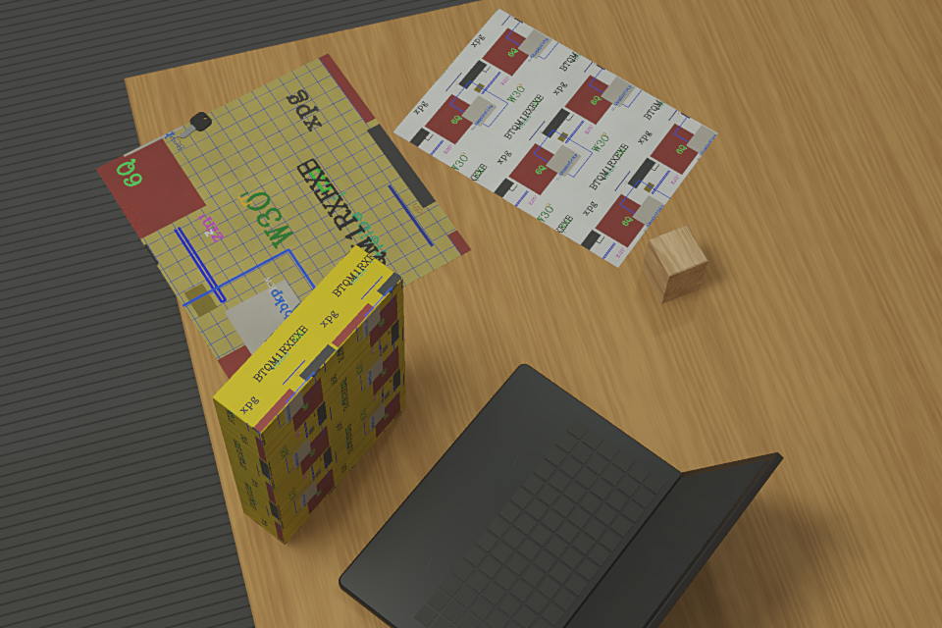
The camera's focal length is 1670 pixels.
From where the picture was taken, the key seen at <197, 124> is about one hundred eighty-six centimetres away.
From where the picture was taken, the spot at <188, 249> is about one hundred seventy-nine centimetres away.
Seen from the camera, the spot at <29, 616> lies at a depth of two hundred twenty-four centimetres.
